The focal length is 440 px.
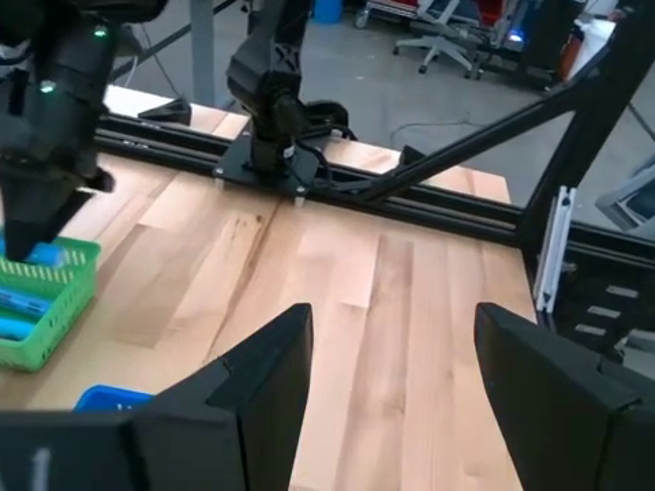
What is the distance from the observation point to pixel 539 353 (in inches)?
2.91

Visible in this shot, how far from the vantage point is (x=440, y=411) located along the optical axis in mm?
392

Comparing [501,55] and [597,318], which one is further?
[501,55]

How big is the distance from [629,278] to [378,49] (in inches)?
139.61

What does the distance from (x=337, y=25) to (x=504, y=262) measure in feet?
13.12

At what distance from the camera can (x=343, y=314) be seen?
1.516ft

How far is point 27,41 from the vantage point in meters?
0.35

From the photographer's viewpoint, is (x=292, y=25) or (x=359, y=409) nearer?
(x=359, y=409)

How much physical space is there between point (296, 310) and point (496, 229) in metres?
0.54

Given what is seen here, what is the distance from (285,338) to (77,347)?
0.38 m

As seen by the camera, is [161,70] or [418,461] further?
[161,70]

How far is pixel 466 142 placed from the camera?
512mm

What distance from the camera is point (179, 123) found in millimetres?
692

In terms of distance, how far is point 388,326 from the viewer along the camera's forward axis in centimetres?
45.8

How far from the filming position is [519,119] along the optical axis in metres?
0.48

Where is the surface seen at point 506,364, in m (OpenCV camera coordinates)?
(0.036, 0.024, 0.086)

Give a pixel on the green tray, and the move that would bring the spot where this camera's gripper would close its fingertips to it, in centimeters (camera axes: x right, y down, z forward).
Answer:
(2,303), offset (-30.0, 3.1, 29.1)

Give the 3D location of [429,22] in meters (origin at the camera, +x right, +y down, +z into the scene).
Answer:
(0.852, -1.862, 3.638)
